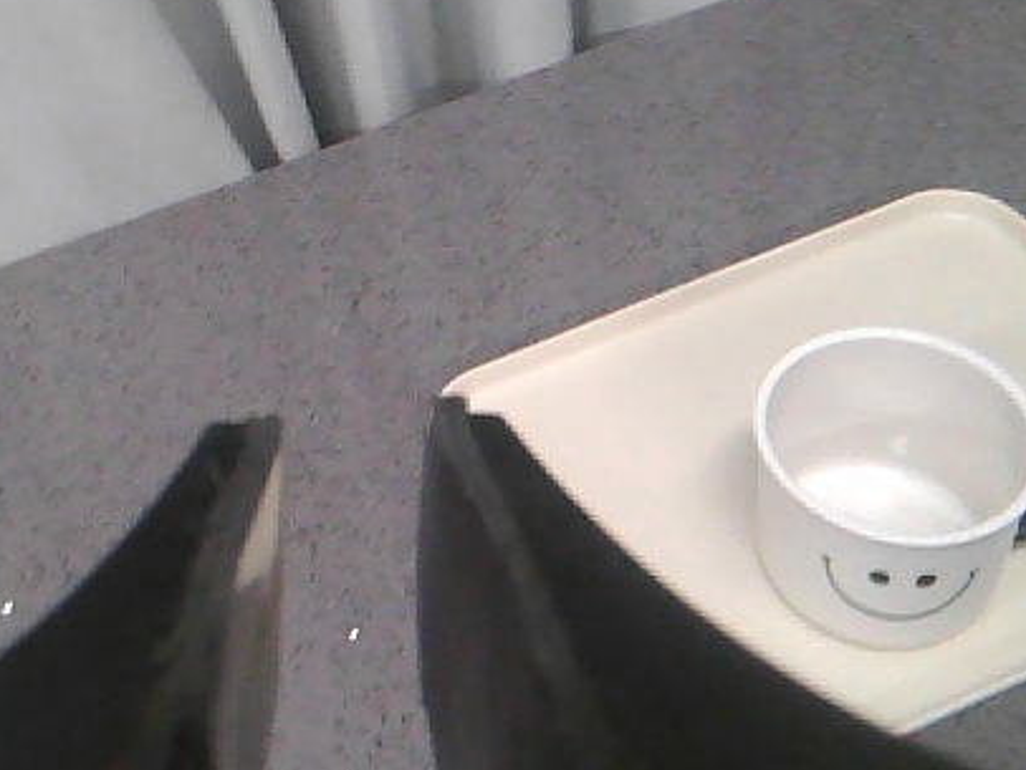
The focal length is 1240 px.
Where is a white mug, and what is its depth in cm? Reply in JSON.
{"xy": [905, 453], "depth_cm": 49.8}
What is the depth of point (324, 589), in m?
0.535
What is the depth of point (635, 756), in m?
0.065
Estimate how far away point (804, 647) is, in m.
0.479
